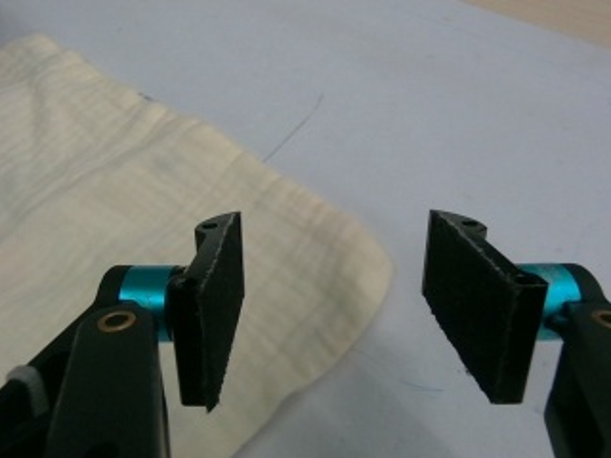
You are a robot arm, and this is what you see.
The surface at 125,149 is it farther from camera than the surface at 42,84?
No.
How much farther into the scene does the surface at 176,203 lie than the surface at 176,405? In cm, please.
I'd say 4.4 centimeters.
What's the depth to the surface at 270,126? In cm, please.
Looks like 20.7 centimeters.
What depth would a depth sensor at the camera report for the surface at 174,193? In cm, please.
The surface at 174,193 sits about 18.9 centimeters away.
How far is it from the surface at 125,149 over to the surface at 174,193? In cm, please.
They're about 4.3 centimeters apart.
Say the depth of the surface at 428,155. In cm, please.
Depth: 19.1 centimeters.
